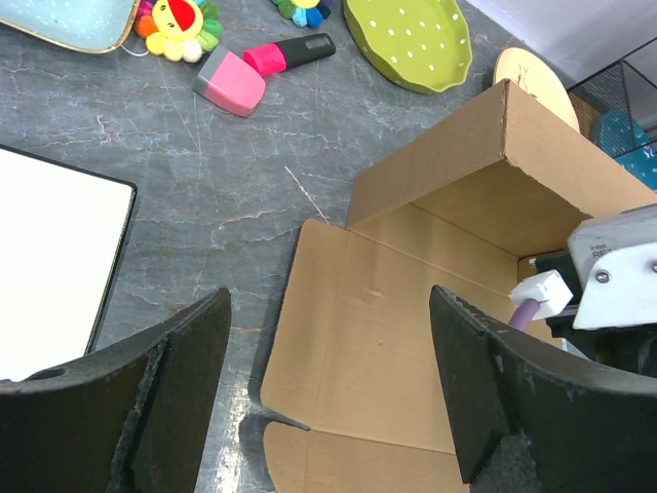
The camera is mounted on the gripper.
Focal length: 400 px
the box at (491, 190) depth along approach from the gripper tips: 186 millimetres
the pink eraser at (227, 81) depth from viewpoint: 337 millimetres
left/right shift for the pink eraser at (227, 81): left by 88 millimetres
